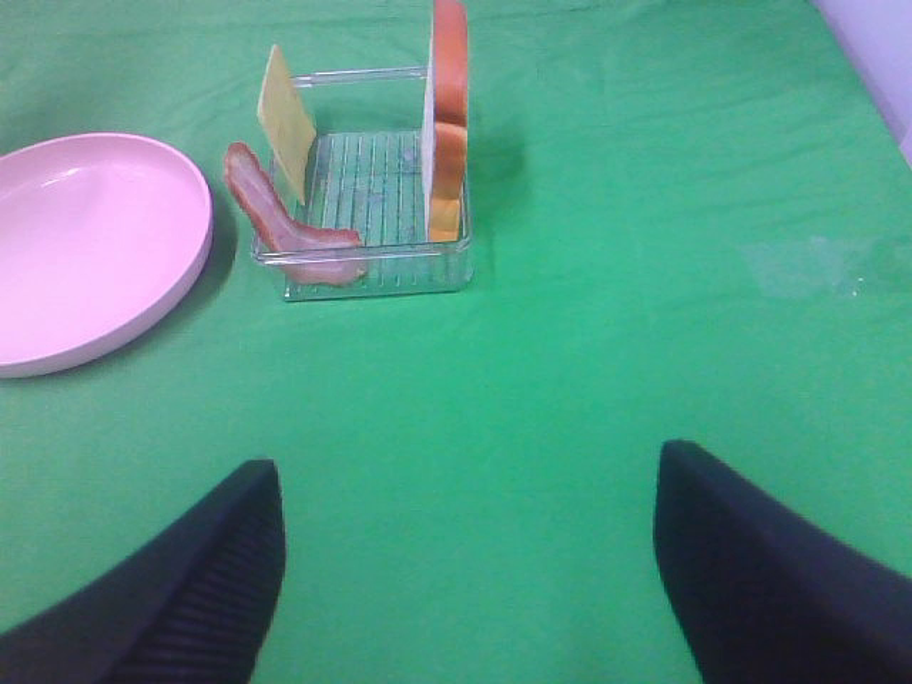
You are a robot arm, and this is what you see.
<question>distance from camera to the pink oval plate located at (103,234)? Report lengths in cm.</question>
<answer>50.3 centimetres.</answer>
